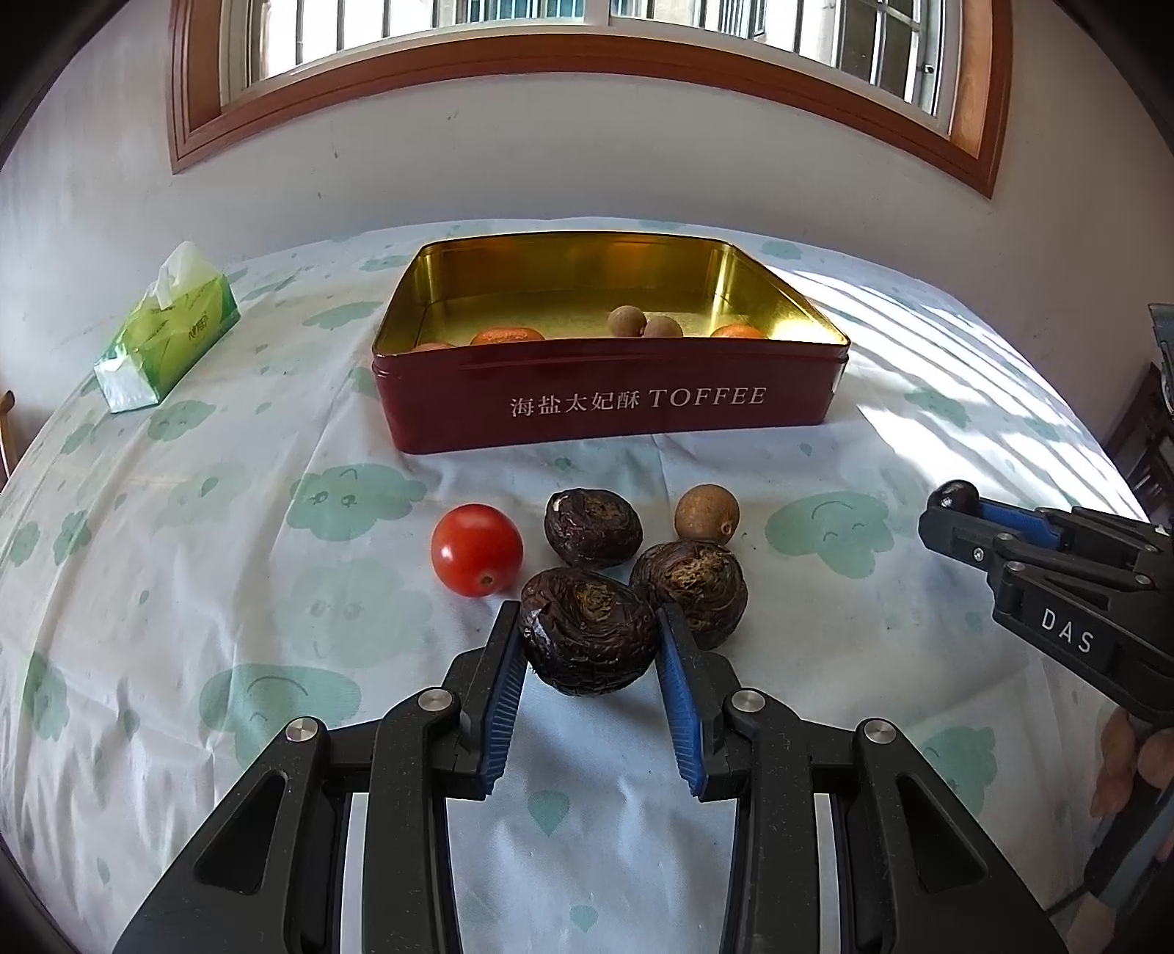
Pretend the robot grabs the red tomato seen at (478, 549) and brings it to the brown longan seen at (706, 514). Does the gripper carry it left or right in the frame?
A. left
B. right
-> B
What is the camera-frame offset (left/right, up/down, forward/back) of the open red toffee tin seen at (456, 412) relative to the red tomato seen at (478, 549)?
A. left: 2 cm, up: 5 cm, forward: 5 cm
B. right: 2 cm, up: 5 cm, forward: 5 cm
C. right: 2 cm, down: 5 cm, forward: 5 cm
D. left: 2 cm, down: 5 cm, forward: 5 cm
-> A
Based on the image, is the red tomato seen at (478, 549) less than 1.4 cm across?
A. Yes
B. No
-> B
